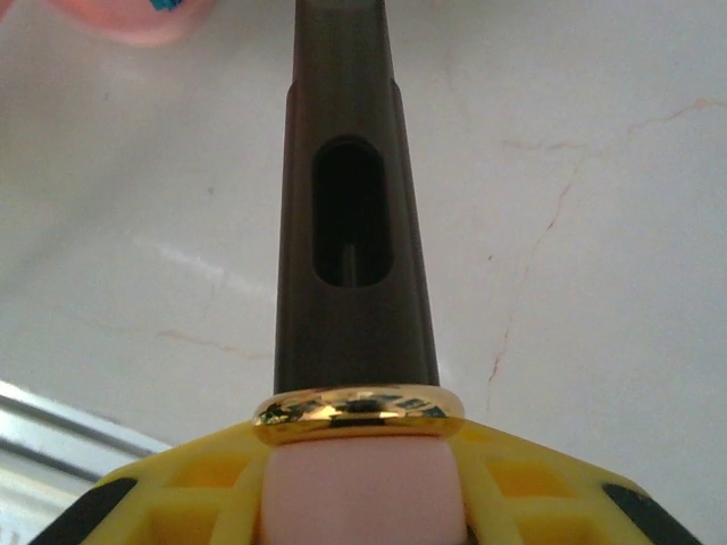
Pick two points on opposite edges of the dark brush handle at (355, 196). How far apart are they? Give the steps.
Real span: about 2.5 cm
Edges: (283, 196), (414, 196)
Apparent span = 414 - 283 = 131 px
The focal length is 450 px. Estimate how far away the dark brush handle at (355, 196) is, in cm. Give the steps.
Depth = focal length * real span / apparent span = 450 * 2.5 / 131 = 8.6 cm
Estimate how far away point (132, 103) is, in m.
0.197
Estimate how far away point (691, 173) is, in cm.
19.4
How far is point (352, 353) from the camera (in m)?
0.064
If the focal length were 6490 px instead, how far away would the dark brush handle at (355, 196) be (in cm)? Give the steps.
Depth = focal length * real span / apparent span = 6490 * 2.5 / 131 = 123.9 cm
